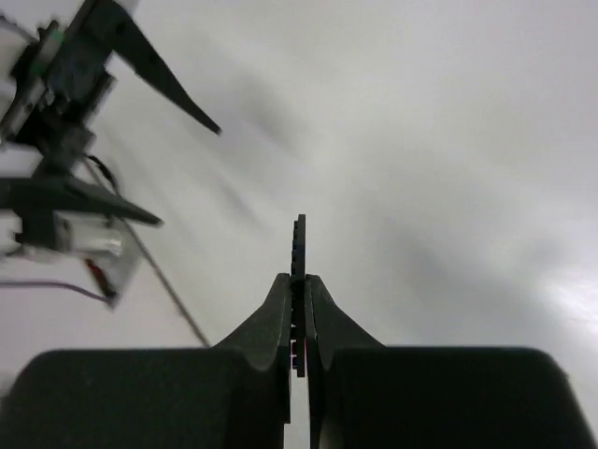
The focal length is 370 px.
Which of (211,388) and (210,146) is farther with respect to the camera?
(210,146)

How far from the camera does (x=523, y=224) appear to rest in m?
0.324

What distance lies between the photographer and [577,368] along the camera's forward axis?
29.6 centimetres

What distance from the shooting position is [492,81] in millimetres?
346

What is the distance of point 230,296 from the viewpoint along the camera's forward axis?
1.643ft

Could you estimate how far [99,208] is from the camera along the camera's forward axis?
26.0 centimetres

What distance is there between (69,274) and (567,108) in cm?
83.5

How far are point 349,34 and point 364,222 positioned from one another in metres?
0.226

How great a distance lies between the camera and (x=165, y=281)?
1.884 feet

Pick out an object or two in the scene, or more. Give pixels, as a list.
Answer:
- thin studded lego (299, 242)

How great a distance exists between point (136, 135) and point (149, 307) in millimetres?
303

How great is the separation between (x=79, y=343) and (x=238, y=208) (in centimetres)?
45.4

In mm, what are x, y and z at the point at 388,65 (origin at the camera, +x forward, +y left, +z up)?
(404, -91, 181)

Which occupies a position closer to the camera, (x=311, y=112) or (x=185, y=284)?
(x=311, y=112)

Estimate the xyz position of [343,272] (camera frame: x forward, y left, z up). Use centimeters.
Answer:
(41.4, -4.2, -4.9)

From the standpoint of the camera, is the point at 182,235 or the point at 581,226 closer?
the point at 581,226

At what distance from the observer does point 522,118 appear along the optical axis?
1.084 ft

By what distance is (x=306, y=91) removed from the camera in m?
0.461
